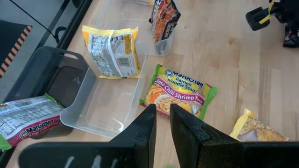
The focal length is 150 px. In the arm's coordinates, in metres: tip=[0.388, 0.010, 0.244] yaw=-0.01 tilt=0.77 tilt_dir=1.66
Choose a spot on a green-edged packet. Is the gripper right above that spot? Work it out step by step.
Green-edged packet: at (180, 93)
Where the gripper would land: (166, 139)
Offset right in the picture ≈ 0.034 m
Offset up in the picture ≈ 0.091 m
Picture right, in the arm's axes = (cos(yaw), sin(yaw)) = (cos(-0.01), sin(-0.01)) = (1.000, -0.010)
Picture up, in the arm's axes = (-sin(yaw), cos(yaw)) = (0.010, 1.000)
Move = offset right · picture right + offset up · picture up = 0.034 · (1.000, -0.010) + 0.091 · (0.010, 1.000) = (0.035, 0.091) m
New position = tip + move = (0.388, 0.010) + (0.035, 0.091) = (0.423, 0.101) m
Length of the move = √(0.035² + 0.091²) = 0.097 m
Lined up (within 0.02 m)? 0.097 ≥ 0.02, so no
